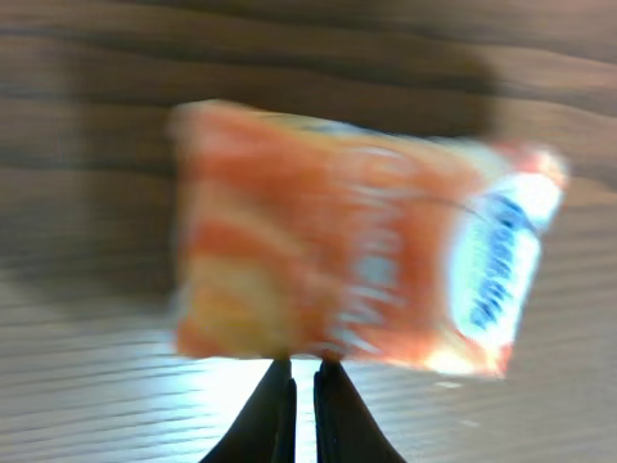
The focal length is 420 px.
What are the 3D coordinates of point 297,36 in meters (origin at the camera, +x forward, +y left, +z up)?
(0.095, 0.003, 0.045)

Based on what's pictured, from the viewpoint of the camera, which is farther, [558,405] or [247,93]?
[558,405]

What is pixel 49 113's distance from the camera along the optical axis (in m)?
0.090

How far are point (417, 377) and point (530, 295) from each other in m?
0.042

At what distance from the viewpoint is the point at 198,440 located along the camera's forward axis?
117 mm

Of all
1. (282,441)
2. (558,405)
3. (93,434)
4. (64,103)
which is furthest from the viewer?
(558,405)

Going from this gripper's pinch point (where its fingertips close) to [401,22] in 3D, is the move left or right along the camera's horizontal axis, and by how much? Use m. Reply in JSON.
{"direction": "right", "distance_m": 0.024}

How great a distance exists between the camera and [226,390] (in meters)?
0.114

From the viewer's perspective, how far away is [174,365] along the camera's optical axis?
11.0cm

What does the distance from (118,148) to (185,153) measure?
15mm

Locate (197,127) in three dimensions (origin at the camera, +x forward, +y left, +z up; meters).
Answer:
(0.090, 0.024, 0.022)

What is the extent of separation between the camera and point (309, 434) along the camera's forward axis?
0.122 meters

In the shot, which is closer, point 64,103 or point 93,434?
point 64,103

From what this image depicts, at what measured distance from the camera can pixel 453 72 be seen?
10.4 cm

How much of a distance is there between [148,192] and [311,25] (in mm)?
54

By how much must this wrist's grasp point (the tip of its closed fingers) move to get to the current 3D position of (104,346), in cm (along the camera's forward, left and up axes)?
(1.0, 5.0, 0.5)

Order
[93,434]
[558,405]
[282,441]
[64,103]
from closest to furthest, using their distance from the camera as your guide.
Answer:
[282,441] → [64,103] → [93,434] → [558,405]

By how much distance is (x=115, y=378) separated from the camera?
108mm

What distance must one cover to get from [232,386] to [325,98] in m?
0.080

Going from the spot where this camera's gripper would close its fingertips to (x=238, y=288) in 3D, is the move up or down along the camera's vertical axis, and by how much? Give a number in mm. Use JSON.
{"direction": "up", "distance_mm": 21}

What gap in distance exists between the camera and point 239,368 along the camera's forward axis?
11.3 cm

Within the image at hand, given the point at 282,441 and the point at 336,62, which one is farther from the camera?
the point at 336,62

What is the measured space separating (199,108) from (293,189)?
2.7cm

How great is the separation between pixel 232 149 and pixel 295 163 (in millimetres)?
14

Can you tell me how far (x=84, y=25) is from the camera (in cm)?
8.7

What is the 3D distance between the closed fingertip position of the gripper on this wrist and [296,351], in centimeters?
0.6

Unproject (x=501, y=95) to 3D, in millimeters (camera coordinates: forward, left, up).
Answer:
(108, -50, 35)
